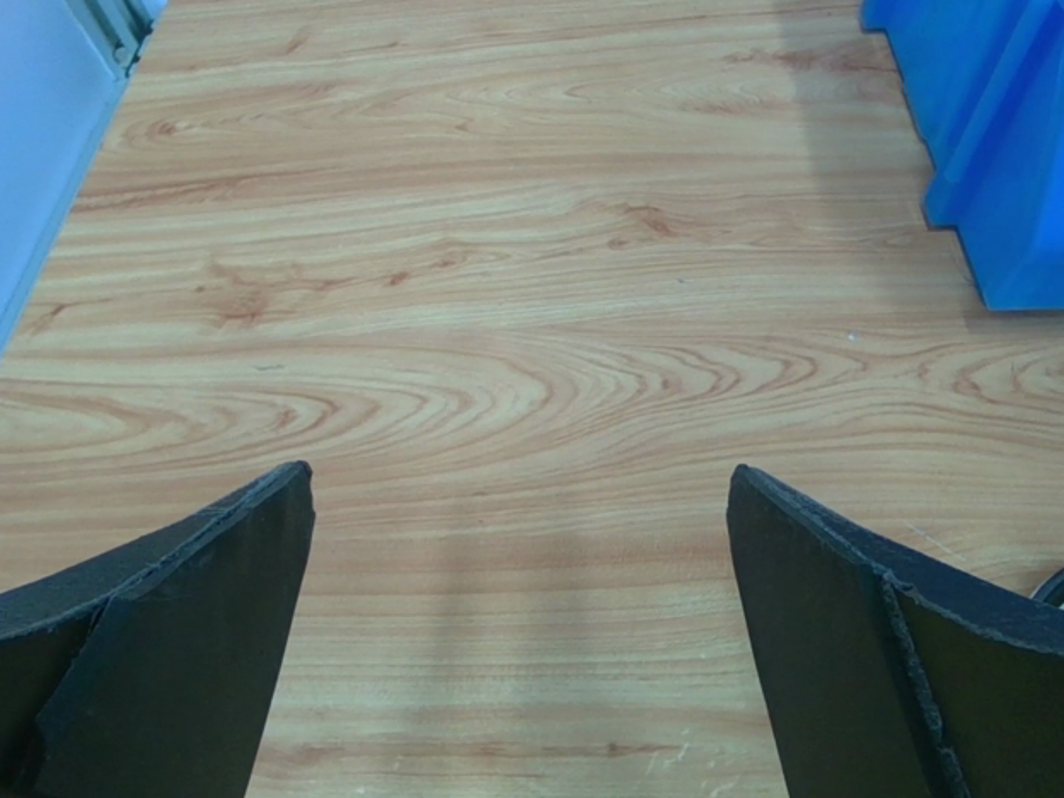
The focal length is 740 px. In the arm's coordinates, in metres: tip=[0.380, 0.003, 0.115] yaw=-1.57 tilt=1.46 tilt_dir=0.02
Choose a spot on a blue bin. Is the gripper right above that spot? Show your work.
Blue bin: pixel (1008, 46)
Spot straight below the gripper: (558, 632)
Offset right in the picture ≈ 0.156 m
Offset up in the picture ≈ 0.161 m
Picture right, in the arm's axes = (cos(yaw), sin(yaw)) = (cos(-1.57), sin(-1.57)) = (0.001, -1.000)
Picture up, in the arm's axes = (-sin(yaw), cos(yaw)) = (1.000, 0.001)
Move = offset right × picture right + offset up × picture up = 0.156 × (0.001, -1.000) + 0.161 × (1.000, 0.001) = (0.161, -0.156) m
New position = tip + move = (0.380, 0.003) + (0.161, -0.156) = (0.541, -0.153) m
Length of the move = √(0.161² + (-0.156)²) = 0.224 m
Lined up (within 0.02 m)? 0.224 ≥ 0.02, so no
